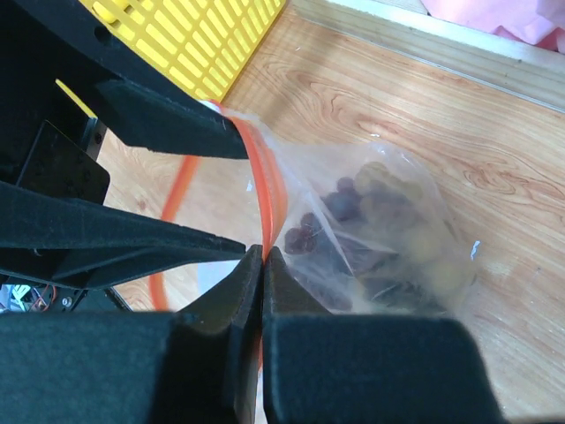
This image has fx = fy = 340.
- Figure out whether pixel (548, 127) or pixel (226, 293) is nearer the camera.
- Going with pixel (226, 293).
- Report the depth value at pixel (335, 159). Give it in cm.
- I'd say 39.0 cm.
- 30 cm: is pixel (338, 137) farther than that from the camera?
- Yes.
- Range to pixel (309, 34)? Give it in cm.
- It's about 44.3 cm away.
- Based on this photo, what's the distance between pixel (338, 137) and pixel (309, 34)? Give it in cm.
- It comes to 15.4 cm.
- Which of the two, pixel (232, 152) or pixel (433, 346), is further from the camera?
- Pixel (232, 152) is further.
